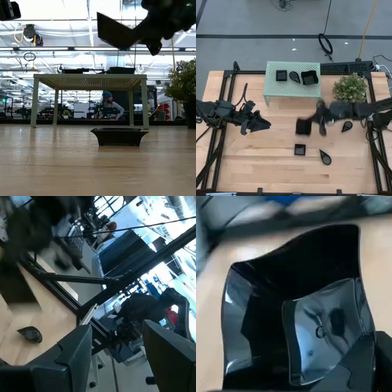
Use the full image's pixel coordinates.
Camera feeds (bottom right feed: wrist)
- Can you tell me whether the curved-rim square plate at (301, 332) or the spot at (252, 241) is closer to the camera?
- The curved-rim square plate at (301, 332)
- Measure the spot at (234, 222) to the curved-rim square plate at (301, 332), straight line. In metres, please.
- 0.552 metres
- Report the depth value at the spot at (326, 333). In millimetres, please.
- 142 millimetres
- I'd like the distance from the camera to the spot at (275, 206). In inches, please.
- 25.1 inches
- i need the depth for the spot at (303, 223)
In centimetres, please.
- 56.9 centimetres
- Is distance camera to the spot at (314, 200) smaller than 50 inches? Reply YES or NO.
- YES
